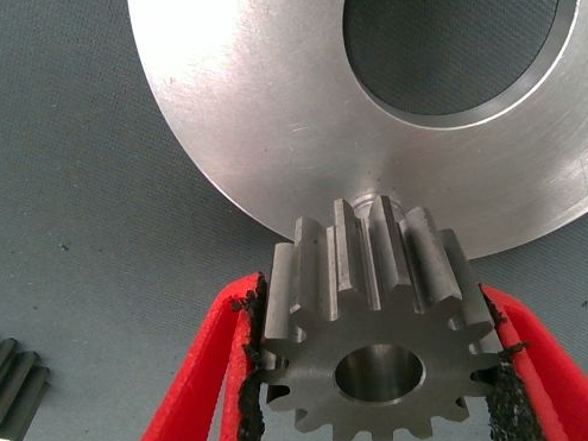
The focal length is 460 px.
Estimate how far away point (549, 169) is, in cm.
11.6
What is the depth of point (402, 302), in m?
0.071
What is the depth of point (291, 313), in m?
0.072
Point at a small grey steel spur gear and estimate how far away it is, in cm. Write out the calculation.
Position in the image: (379, 339)
Edge pixels: (265, 320), (492, 320)
Span in the image = 492 − 265 = 227 px
Physical span ≈ 3.6 cm
Distance = focal length × physical span ÷ span in the image = 460 × 3.6 ÷ 227 = 7.3 cm
